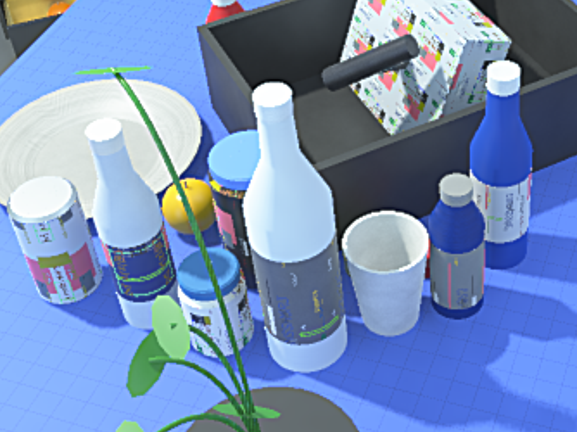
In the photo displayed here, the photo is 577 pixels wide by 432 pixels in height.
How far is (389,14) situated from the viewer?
1.203m

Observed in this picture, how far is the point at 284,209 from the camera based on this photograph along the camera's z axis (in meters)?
0.888

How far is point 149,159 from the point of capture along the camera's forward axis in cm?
126.6

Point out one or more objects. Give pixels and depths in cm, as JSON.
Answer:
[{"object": "can", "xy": [56, 239], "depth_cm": 105.6}, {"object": "bottle", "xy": [503, 170], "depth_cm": 99.2}, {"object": "box", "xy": [439, 38], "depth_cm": 112.0}]

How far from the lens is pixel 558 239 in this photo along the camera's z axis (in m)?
1.108

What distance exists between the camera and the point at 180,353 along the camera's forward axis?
0.666m

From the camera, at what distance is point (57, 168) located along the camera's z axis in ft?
4.173

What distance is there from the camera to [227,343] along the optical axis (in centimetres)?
103.0
